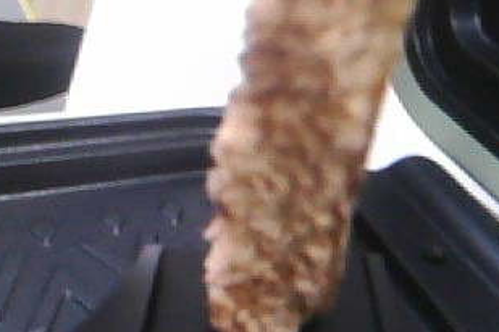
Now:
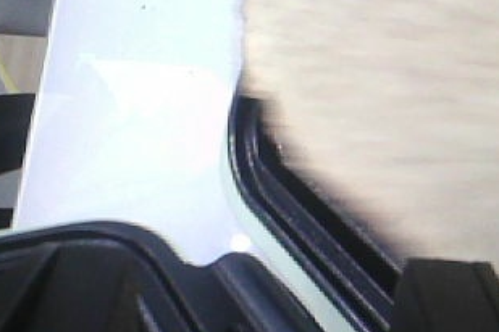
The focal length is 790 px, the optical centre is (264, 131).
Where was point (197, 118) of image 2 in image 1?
hidden
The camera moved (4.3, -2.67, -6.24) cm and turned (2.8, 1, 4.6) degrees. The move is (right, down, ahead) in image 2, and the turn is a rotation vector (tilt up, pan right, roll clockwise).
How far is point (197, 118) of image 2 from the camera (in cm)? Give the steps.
Match in image 1: hidden, so can't triangulate
Depth by eye ≈ 42.0 cm
